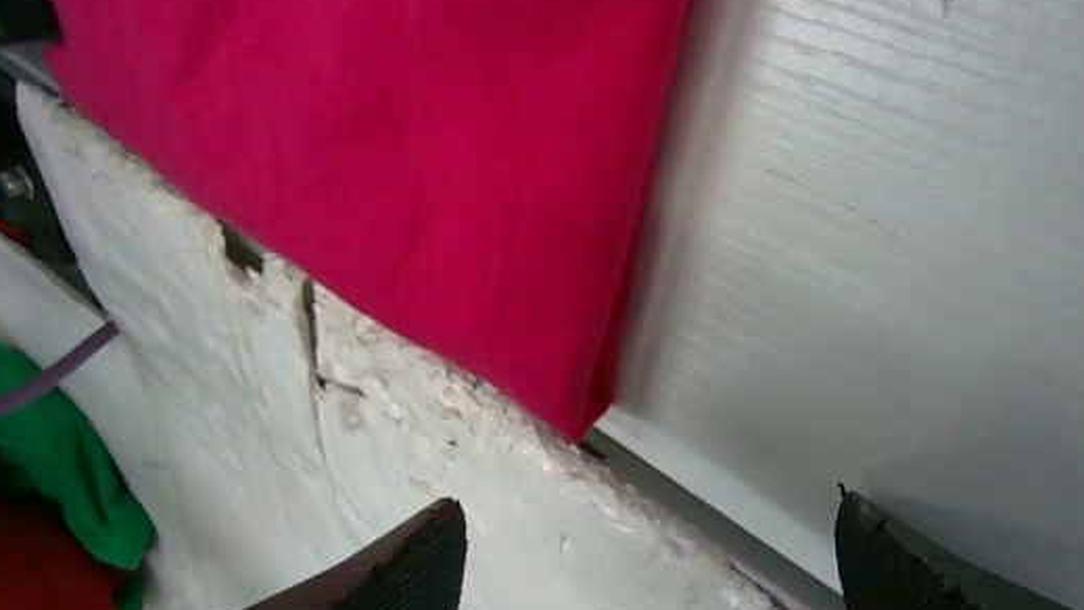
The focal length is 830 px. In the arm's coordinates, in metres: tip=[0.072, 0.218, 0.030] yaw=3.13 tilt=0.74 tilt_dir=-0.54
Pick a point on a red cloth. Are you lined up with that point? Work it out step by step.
Red cloth: pixel (408, 82)
Spot straight below the gripper: (726, 442)
Gap right in the image ≈ -0.055 m
Gap up in the image ≈ 0.066 m
Image right, in the arm's axes = (cos(yaw), sin(yaw)) = (cos(3.13), sin(3.13)) = (-1.000, 0.012)
Image up, in the arm's axes = (-sin(yaw), cos(yaw)) = (-0.012, -1.000)
Move = gap right × image right + gap up × image up = -0.055 × (-1.000, 0.012) + 0.066 × (-0.012, -1.000) = (0.054, -0.067) m
New position = tip + move = (0.072, 0.218) + (0.054, -0.067) = (0.126, 0.151) m
Length of the move = √(0.054² + (-0.067)²) = 0.086 m
Lined up (within 0.02 m)? 0.086 ≥ 0.02, so no
